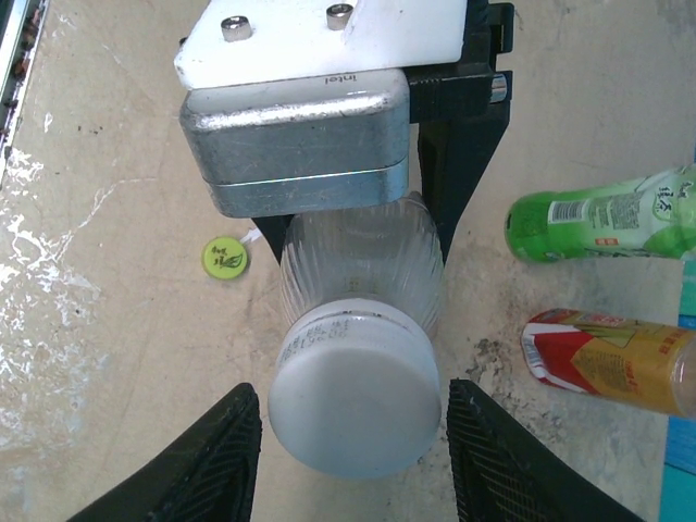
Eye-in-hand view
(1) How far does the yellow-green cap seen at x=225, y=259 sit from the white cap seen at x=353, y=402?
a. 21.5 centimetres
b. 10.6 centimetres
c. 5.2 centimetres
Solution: a
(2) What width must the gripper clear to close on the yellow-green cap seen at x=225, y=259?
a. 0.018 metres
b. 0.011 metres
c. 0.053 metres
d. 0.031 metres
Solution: d
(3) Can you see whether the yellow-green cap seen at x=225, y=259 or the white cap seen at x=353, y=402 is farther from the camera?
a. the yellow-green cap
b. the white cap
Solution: a
